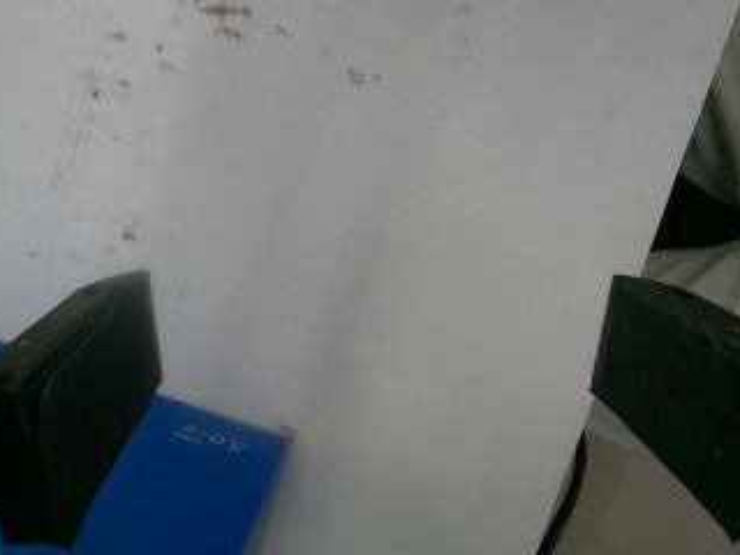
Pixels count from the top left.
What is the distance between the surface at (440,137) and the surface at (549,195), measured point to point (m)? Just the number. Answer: 0.061
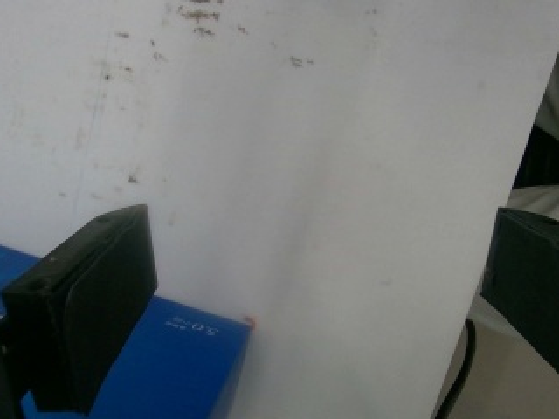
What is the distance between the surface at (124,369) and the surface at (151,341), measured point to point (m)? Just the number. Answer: 0.029
